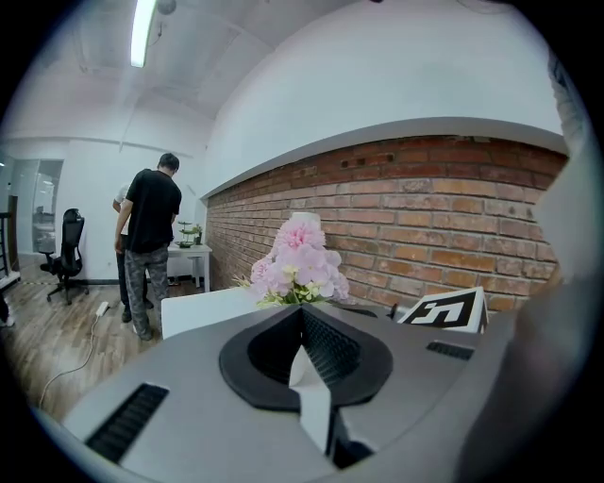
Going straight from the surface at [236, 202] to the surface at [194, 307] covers 1.078 metres.
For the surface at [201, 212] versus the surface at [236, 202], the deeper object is the surface at [201, 212].
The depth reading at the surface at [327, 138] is 0.479 metres.
